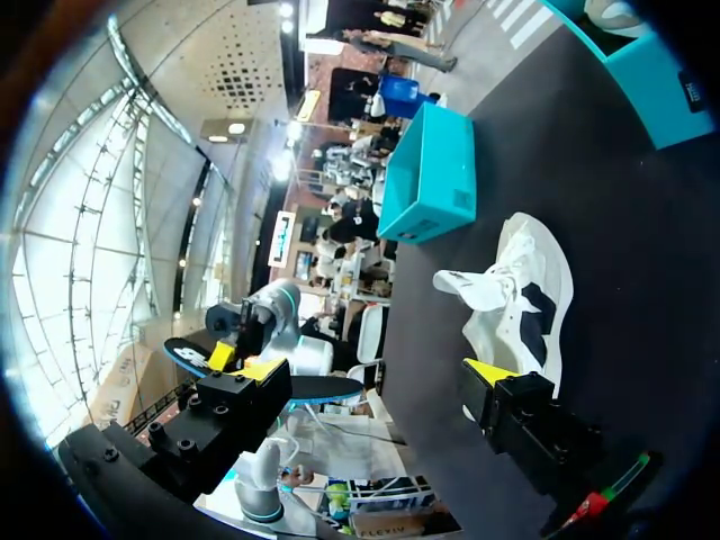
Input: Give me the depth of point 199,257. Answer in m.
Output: 4.85 metres
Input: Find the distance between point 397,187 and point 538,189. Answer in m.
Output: 0.58 metres
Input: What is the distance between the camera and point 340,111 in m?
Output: 4.68 metres
